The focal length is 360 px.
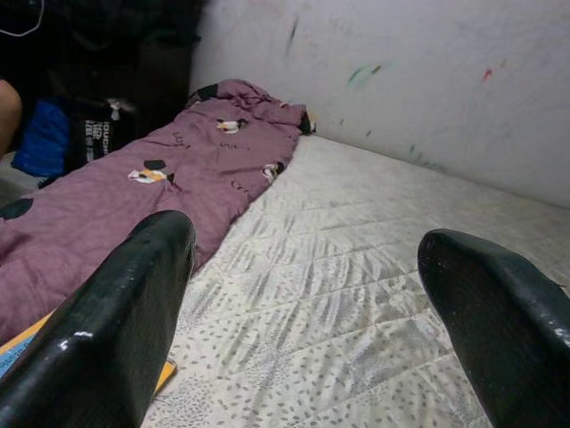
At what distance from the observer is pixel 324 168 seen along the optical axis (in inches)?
46.62

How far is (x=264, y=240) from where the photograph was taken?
0.77 metres

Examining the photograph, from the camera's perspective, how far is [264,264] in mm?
700

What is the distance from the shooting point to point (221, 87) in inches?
55.58

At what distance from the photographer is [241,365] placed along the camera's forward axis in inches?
19.71

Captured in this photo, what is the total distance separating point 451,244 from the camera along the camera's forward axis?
0.09m

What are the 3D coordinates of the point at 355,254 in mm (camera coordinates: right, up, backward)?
(150, -91, -797)

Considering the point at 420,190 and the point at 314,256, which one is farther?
the point at 420,190

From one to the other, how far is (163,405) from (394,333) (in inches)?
15.05

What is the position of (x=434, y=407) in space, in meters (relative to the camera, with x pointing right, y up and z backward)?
(0.207, -0.275, -0.508)

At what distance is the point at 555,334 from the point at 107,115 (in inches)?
55.83

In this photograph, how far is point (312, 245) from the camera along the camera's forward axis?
789mm

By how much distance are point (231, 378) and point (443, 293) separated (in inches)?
17.84

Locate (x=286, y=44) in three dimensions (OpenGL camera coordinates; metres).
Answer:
(-0.004, 0.642, -1.373)

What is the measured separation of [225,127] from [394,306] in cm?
80.3

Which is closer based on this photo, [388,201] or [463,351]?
[463,351]

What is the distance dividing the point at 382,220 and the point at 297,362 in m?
0.54

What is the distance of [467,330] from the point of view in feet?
0.26

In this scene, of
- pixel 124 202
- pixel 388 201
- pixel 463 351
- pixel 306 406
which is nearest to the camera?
pixel 463 351

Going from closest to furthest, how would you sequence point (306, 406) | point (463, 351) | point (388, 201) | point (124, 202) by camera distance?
point (463, 351) < point (306, 406) < point (124, 202) < point (388, 201)

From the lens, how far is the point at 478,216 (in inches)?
44.60

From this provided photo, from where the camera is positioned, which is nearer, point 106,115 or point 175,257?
point 175,257

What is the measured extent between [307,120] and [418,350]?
100.9 cm
